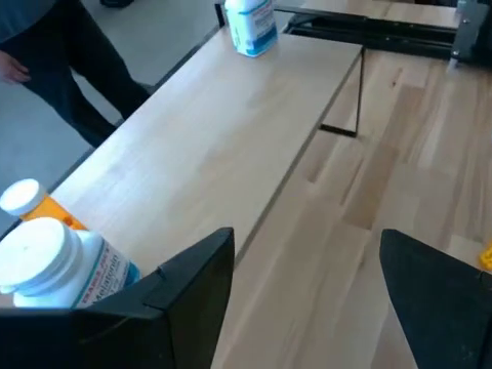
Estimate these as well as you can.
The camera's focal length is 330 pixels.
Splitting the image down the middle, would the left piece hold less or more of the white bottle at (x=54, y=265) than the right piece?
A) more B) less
A) more
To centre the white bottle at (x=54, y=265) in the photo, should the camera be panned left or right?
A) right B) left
B) left
